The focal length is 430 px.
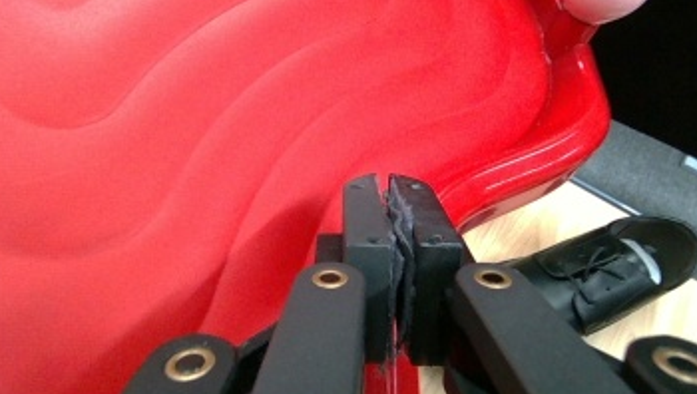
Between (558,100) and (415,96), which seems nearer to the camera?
(415,96)

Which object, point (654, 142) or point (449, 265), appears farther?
point (654, 142)

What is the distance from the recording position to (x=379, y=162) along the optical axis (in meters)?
0.14

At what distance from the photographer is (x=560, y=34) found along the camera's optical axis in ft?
0.61

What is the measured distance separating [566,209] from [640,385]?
0.53 metres

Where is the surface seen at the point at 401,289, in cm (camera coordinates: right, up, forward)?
(1.1, -1.9, 8.8)

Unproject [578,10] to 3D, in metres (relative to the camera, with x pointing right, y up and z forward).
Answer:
(0.093, 0.076, 0.178)

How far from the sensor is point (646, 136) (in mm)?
1544

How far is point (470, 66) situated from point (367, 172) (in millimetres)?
69

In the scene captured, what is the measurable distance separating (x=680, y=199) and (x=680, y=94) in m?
0.37

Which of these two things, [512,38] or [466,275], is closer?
[466,275]

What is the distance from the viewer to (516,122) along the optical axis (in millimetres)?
170

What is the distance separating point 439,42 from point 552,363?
13.7cm

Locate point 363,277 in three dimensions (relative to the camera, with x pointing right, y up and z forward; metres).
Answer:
(0.003, -0.014, 0.075)

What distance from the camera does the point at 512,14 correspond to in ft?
0.62

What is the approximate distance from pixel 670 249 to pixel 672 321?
116 mm

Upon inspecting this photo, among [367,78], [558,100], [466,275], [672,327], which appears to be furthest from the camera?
[672,327]

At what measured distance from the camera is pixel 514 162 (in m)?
0.14

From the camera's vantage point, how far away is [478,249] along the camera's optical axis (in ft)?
1.61

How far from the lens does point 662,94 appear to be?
125.7 centimetres

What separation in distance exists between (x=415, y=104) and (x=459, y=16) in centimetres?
4.9

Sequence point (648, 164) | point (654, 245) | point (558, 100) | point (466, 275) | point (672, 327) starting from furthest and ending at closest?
point (648, 164), point (672, 327), point (654, 245), point (558, 100), point (466, 275)

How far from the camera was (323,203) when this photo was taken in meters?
0.13
